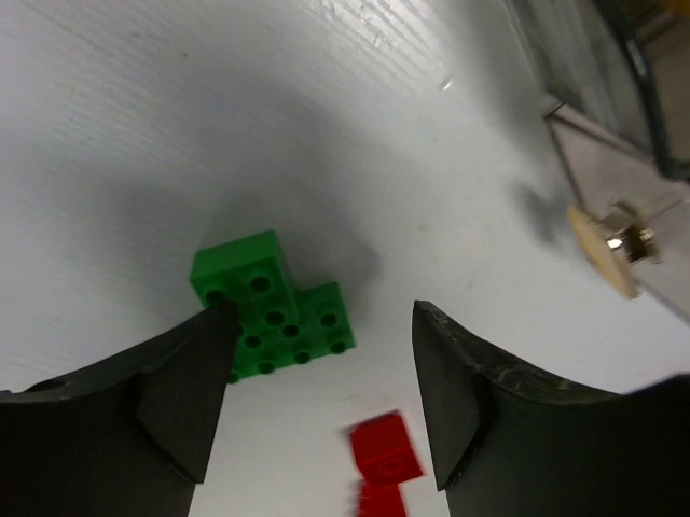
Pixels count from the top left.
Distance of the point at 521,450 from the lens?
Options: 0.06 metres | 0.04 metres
0.06 metres

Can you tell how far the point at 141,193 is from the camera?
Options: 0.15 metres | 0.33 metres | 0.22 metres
0.15 metres

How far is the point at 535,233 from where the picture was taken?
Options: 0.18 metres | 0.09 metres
0.18 metres

